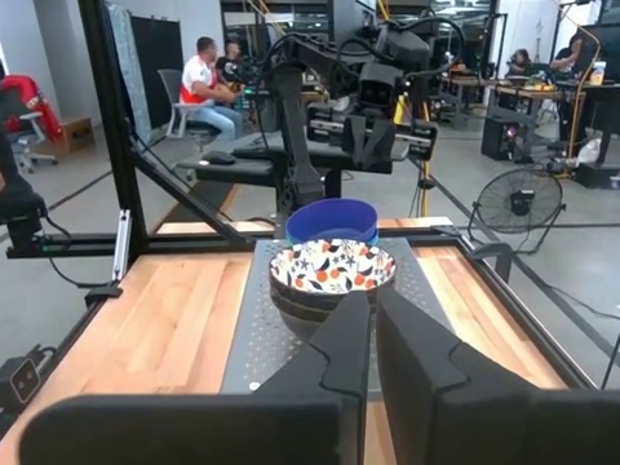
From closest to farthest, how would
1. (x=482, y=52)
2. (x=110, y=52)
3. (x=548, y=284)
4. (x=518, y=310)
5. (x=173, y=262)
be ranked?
(x=518, y=310)
(x=110, y=52)
(x=173, y=262)
(x=548, y=284)
(x=482, y=52)

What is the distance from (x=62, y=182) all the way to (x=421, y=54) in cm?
436.7

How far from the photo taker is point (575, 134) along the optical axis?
14.308 feet

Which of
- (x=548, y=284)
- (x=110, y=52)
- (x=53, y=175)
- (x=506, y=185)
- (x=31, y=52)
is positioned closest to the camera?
(x=110, y=52)

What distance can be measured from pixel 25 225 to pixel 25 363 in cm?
47.8

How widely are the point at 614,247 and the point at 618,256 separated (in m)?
0.173

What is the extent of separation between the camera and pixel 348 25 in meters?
1.256

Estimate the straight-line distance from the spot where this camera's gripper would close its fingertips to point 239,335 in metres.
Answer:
0.349

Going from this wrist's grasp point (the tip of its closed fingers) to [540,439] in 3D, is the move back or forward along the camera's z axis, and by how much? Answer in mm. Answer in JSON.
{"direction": "back", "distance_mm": 73}

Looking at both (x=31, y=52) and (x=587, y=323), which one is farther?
(x=31, y=52)

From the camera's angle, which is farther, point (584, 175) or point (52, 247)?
point (584, 175)

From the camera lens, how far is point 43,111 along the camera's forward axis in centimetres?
482.8

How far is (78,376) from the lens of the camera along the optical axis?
60.2cm

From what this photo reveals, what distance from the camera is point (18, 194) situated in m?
0.891

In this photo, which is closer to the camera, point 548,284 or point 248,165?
point 248,165

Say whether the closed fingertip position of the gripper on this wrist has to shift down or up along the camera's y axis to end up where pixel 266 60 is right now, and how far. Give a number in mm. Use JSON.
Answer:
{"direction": "up", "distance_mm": 360}

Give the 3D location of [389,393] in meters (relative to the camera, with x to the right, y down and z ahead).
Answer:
(0.017, 0.033, 0.086)

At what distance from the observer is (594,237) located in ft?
9.892

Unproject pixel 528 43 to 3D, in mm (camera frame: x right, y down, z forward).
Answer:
(2860, -2470, 5287)

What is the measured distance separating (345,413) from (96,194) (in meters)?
4.270

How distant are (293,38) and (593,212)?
143.08 inches

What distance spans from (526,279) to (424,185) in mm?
1324

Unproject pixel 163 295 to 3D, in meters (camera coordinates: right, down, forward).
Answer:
(-0.272, 0.117, 0.794)

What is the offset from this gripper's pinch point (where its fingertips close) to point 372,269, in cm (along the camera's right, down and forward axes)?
(4.6, 1.8, 30.7)

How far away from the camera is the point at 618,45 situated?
14.411 ft

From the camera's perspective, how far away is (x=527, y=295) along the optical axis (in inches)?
91.07

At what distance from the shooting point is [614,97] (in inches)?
161.13
